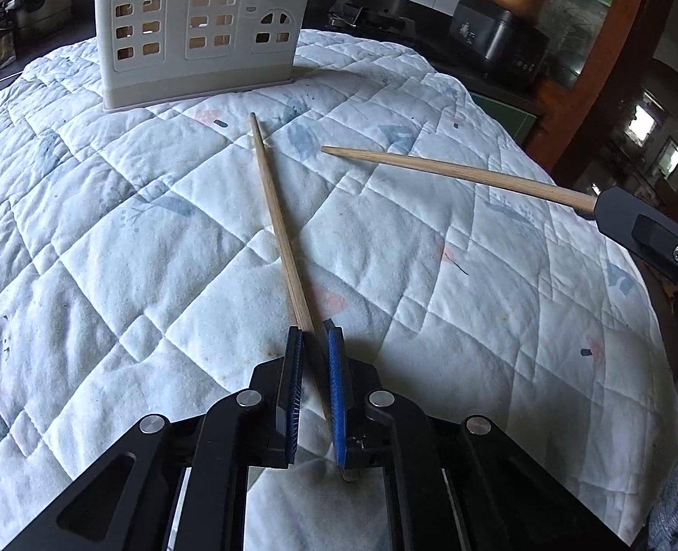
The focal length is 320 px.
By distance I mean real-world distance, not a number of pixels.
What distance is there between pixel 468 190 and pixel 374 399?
8.42 inches

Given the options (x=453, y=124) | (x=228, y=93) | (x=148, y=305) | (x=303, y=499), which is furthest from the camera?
(x=453, y=124)

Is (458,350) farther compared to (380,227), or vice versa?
(380,227)

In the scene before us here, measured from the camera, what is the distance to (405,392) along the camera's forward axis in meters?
0.131

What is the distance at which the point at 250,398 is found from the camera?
0.080 meters

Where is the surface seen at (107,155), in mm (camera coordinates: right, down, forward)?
(-160, -82, 165)

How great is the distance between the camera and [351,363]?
10.1 cm

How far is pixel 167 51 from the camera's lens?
0.590 feet

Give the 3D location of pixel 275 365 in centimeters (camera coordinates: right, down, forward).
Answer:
(-2.1, 3.0, 10.2)

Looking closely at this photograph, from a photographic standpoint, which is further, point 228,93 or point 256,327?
point 228,93

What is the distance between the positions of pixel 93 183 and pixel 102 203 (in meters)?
0.024

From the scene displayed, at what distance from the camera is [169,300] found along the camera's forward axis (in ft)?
0.413

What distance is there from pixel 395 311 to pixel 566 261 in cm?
19.0

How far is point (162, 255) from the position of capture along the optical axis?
0.136 meters

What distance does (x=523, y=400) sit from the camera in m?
0.142

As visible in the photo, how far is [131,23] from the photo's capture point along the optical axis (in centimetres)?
14.2

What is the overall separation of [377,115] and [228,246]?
0.212m

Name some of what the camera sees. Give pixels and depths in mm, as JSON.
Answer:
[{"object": "white utensil holder", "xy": [190, 44], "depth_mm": 187}, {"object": "wooden chopstick", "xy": [275, 213], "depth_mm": 165}, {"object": "quilted cloth", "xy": [83, 244], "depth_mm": 126}]
